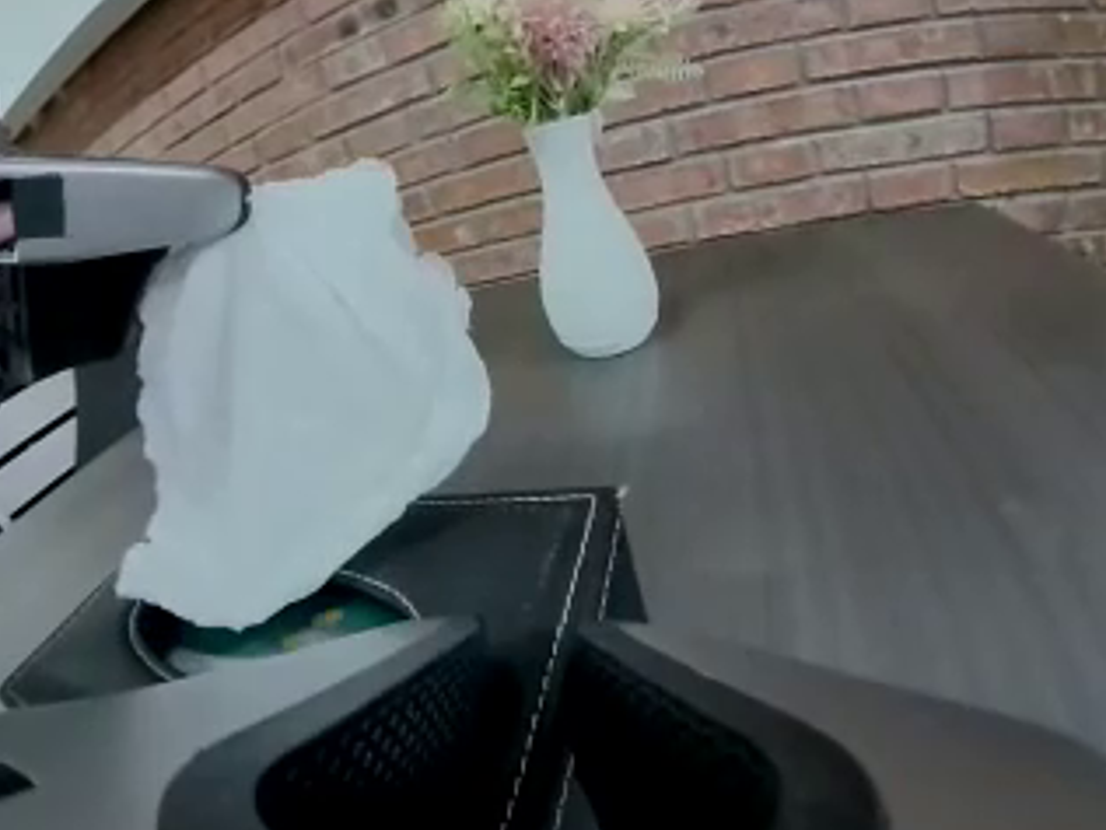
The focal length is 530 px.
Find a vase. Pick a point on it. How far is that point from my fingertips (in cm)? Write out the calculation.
Where the fingertips would meet: at (503, 612), depth ≈ 10.7 cm
Vase: at (589, 260), depth ≈ 43.8 cm
Forward = object depth − fingertip depth = 43.8 − 10.7 = 33.1 cm
Right of the fingertips ≈ 5.2 cm
Down from the fingertips ≈ -14.0 cm
Straight-line distance = √(forward² + right² + down²) = √(33.1² + 5.2² + (-14.0)²) = 36.3 cm
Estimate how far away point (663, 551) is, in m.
0.254
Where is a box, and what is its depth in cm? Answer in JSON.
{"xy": [463, 565], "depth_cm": 14.1}
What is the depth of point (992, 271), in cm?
39.3
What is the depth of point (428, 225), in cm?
80.2
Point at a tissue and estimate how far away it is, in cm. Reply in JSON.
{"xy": [299, 379], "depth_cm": 15.3}
